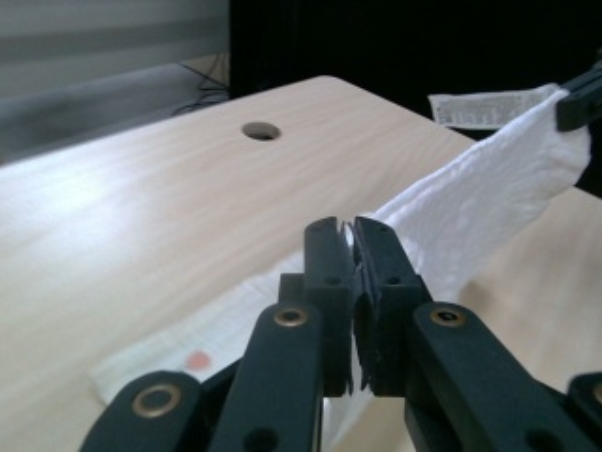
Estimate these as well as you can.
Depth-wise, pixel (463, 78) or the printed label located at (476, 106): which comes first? Of pixel (463, 78) and the printed label located at (476, 106), the lower depth value goes to the printed label located at (476, 106).
